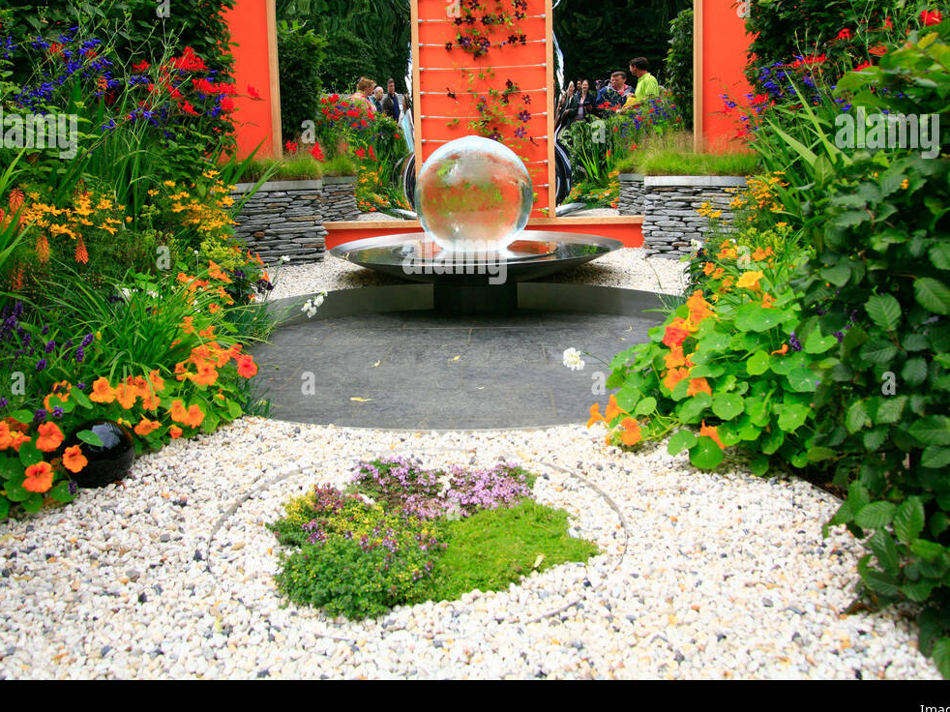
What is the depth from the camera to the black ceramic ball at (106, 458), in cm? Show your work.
Edges: (103, 421), (103, 486)
Actual span across the line of sight ≈ 22.9 cm
Apparent span = 486 - 421 = 65 px
Focal length ≈ 810 px
Depth = focal length * actual span / apparent span = 810 * 22.9 / 65 = 285.4 cm
